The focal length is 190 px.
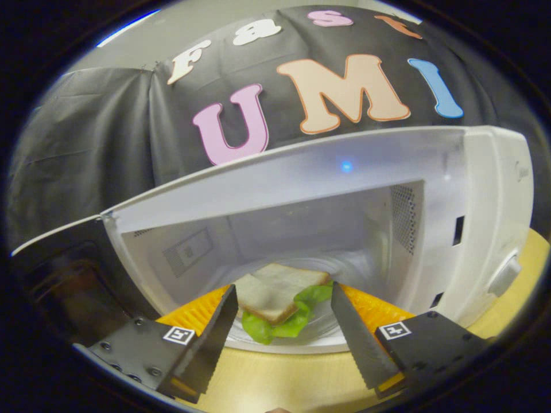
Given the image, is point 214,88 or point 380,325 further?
point 214,88

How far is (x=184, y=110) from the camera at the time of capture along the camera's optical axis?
601 millimetres

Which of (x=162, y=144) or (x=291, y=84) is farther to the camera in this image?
(x=162, y=144)

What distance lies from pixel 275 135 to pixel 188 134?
1.198 ft

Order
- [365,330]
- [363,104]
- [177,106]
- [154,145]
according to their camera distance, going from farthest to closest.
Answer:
[154,145]
[177,106]
[363,104]
[365,330]

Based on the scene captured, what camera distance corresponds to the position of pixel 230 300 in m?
0.12

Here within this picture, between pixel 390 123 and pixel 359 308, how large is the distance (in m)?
0.55

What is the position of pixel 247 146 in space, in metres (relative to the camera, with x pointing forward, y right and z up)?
(0.553, -0.089, 0.216)

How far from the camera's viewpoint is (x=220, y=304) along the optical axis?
0.11 metres

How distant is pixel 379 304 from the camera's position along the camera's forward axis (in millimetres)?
94

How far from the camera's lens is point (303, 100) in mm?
461

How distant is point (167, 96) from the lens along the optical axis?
0.61 metres

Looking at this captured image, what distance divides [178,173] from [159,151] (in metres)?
0.18

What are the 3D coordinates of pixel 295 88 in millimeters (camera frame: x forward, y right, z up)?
(455, 56, 410)

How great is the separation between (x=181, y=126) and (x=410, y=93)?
84.6 centimetres

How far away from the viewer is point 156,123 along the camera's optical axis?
0.66m

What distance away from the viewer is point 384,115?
1.333 ft

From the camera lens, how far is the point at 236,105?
52.8cm

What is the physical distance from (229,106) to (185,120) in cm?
21.8

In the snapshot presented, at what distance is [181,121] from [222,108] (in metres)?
0.21

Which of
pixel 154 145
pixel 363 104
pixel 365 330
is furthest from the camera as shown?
pixel 154 145

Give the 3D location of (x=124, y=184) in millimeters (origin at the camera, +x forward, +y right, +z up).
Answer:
(605, -662, 112)
